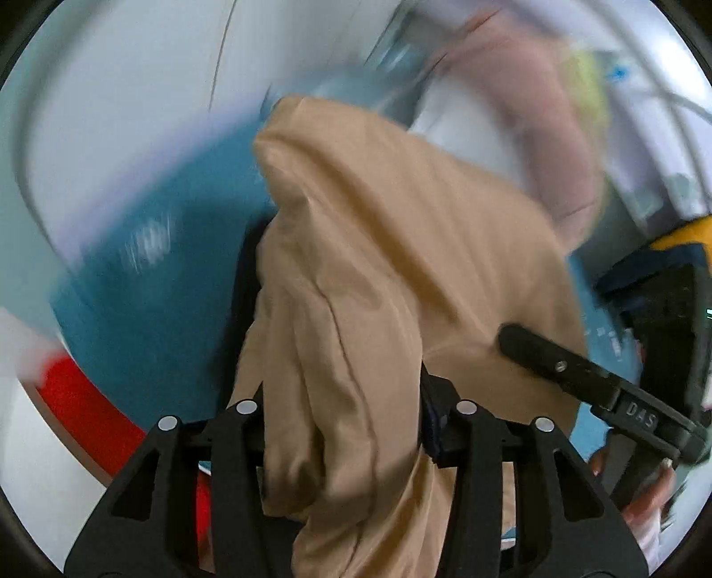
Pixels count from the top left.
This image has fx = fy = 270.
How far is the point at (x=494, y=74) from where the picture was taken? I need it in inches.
13.9
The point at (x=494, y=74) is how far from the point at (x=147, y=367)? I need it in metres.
0.688
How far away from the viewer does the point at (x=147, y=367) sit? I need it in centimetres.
19.9
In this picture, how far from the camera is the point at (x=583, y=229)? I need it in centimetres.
43.8
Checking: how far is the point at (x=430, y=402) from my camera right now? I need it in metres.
0.077
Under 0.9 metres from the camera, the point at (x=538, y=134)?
yes
